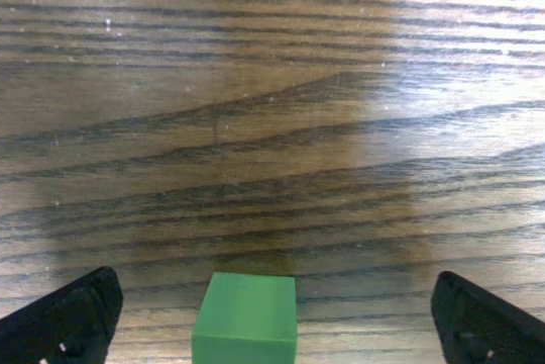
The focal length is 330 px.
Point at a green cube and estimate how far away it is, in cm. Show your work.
Position in the image: (243, 334)
Endpoints: (198, 318), (296, 318)
Apparent size = 296 - 198 = 98 px
Physical size: about 2.5 cm
Distance from the camera = focal length * physical size / apparent size = 330 * 2.5 / 98 = 8.4 cm
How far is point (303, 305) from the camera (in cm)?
10.6
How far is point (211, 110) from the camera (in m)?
0.09
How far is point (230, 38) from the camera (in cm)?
8.2
